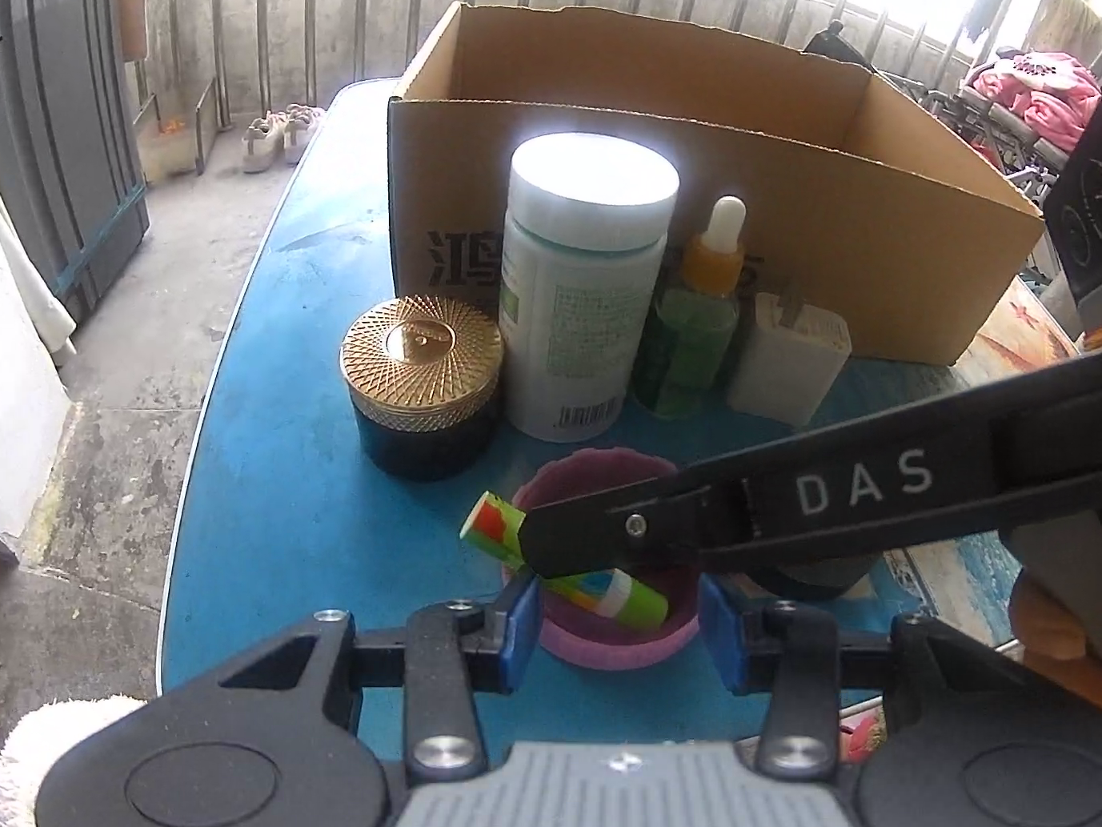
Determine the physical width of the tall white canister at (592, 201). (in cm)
approx. 4.7 cm
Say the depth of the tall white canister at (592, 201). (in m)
approx. 0.148 m
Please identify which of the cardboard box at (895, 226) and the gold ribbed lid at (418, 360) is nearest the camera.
the gold ribbed lid
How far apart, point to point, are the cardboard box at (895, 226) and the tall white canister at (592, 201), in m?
approx. 0.143 m
